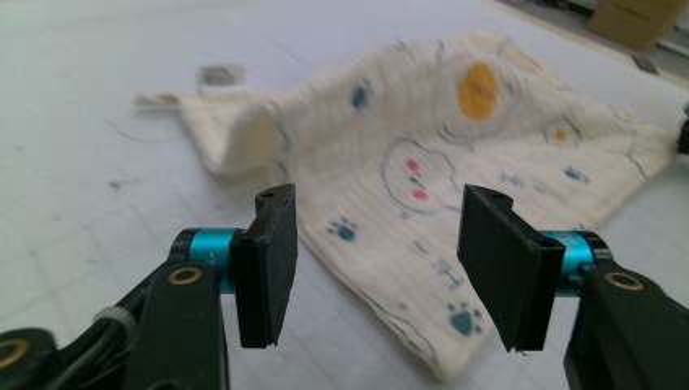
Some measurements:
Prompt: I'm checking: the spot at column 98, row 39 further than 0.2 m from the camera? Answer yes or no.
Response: yes

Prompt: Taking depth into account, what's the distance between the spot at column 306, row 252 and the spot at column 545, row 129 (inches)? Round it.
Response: 8

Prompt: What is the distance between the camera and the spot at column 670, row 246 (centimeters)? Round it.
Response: 20

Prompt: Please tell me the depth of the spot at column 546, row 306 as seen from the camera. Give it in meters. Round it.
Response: 0.07

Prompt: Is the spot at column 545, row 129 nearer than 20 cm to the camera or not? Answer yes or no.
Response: no

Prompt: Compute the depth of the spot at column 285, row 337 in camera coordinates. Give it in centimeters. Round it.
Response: 14

